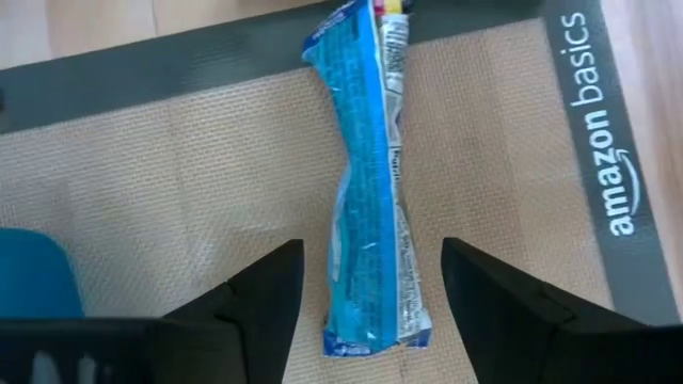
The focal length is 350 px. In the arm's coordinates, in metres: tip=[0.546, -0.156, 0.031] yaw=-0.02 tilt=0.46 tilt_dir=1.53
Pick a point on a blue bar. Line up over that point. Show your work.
Blue bar: at (367, 192)
Going straight down, the gripper lands at: (375, 255)
Gap right in the picture ~ -0.002 m
Gap up in the picture ~ 0.020 m
Picture right, in the arm's axes = (cos(yaw), sin(yaw)) = (cos(-0.02), sin(-0.02)) = (1.000, -0.020)
Picture up, in the arm's axes = (-sin(yaw), cos(yaw)) = (0.020, 1.000)
Move = gap right * picture right + gap up * picture up = -0.002 * (1.000, -0.020) + 0.020 * (0.020, 1.000) = (-0.002, 0.020) m
New position = tip + move = (0.546, -0.156) + (-0.002, 0.020) = (0.544, -0.136) m
Distance to move = sqrt((-0.002)**2 + 0.020**2) = 0.02010 m
Lined up to begin with (within 0.02 m)? 0.02010 >= 0.02, so no
